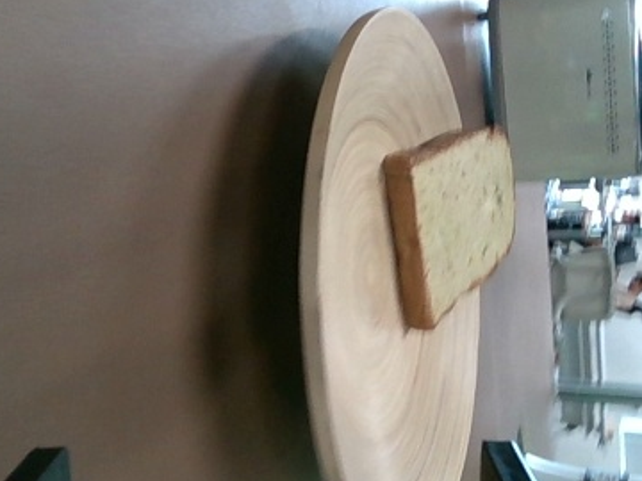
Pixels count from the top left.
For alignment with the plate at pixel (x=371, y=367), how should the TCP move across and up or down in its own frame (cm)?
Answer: 3.5 centimeters to the right; 4.1 centimeters down
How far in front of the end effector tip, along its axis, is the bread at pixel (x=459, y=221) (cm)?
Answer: About 27.8 centimeters
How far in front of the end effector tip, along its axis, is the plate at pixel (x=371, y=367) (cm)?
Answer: About 18.3 centimeters
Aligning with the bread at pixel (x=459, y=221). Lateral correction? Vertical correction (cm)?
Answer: 9.6 centimeters to the right; 2.2 centimeters up
